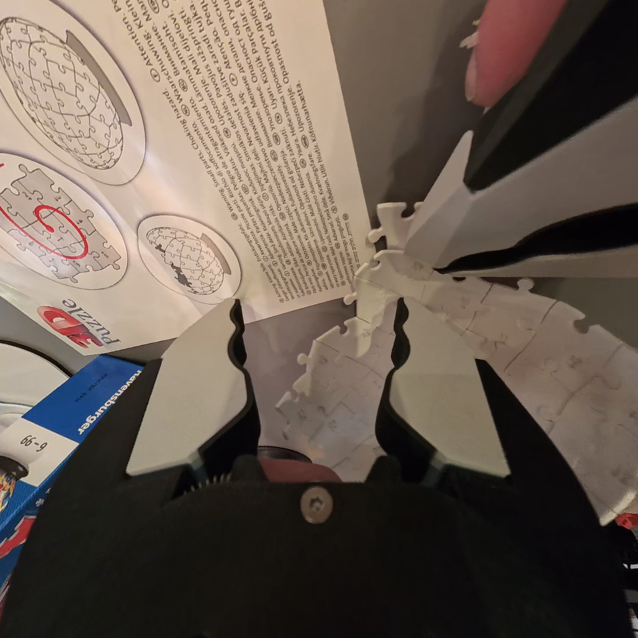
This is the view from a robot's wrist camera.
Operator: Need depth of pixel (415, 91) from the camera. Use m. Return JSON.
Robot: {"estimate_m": 0.086}
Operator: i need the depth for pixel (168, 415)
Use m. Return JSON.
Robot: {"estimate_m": 0.069}
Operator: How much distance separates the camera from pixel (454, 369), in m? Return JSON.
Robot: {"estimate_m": 0.083}
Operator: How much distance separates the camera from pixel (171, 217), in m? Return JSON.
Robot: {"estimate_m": 0.117}
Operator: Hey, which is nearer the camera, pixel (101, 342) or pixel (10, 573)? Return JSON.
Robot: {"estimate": "pixel (10, 573)"}
